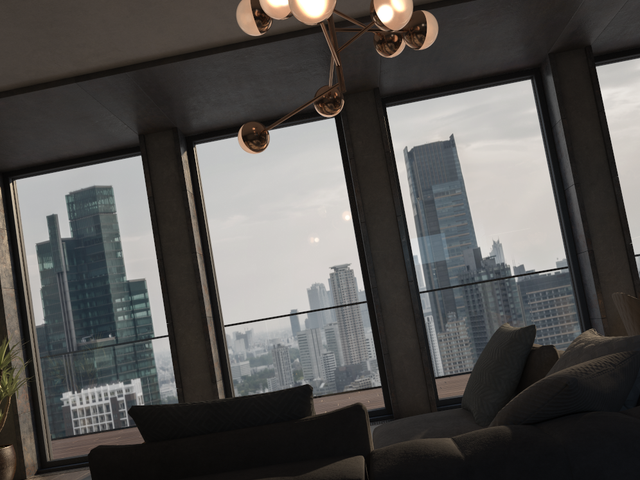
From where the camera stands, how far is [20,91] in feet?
14.2

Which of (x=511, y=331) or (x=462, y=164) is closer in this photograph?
(x=511, y=331)

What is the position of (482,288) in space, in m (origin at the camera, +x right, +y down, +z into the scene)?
(1.52, 0.46, 5.30)

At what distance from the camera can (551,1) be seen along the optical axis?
14.3ft

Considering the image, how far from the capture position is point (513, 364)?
8.04ft

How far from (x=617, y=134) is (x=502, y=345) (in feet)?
12.3

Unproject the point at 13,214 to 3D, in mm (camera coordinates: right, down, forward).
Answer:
(-3068, -254, 5725)

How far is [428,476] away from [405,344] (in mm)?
3875

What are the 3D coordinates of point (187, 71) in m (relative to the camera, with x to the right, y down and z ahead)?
(-1.00, -1.27, 4.44)

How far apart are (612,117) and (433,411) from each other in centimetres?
321

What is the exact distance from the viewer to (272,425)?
4.86 ft

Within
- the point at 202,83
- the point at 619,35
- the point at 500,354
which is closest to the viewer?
the point at 500,354

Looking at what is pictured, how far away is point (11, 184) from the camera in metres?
5.79

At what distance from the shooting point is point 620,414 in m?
1.30

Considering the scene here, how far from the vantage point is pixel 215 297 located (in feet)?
17.8

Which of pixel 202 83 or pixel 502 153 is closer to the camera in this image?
pixel 202 83

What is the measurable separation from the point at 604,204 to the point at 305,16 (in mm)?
3833

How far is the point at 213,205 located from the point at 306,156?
1028 millimetres

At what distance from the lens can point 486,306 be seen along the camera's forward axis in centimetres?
527

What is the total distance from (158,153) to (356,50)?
2118 mm

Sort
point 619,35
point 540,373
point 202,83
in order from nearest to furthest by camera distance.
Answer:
1. point 540,373
2. point 202,83
3. point 619,35

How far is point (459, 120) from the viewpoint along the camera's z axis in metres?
5.55

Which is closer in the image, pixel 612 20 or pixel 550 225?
pixel 612 20
